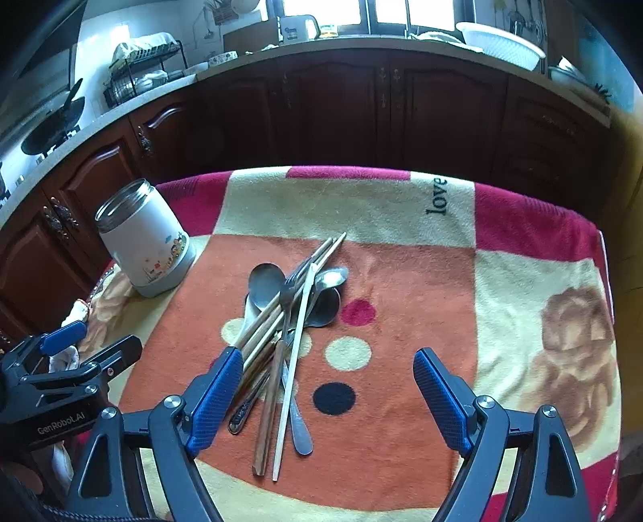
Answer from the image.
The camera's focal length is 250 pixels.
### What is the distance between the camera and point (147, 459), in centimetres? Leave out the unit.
14.9

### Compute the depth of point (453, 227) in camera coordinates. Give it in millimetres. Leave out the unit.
254

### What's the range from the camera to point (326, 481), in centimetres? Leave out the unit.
14.3

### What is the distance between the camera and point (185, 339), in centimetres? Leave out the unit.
23.2

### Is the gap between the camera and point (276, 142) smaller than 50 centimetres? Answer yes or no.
no

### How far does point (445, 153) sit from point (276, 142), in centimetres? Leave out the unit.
70.3

